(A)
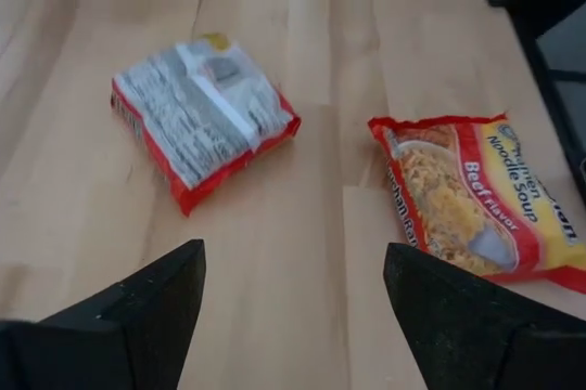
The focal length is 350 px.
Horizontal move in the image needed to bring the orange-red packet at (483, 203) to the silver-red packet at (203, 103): left.
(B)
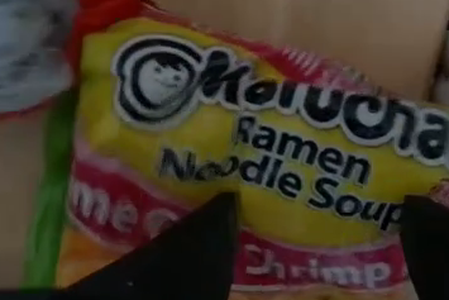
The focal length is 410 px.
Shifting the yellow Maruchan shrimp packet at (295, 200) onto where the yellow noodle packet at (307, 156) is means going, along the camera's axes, 0.3 centimetres right, 1.1 centimetres up and 0.5 centimetres back.
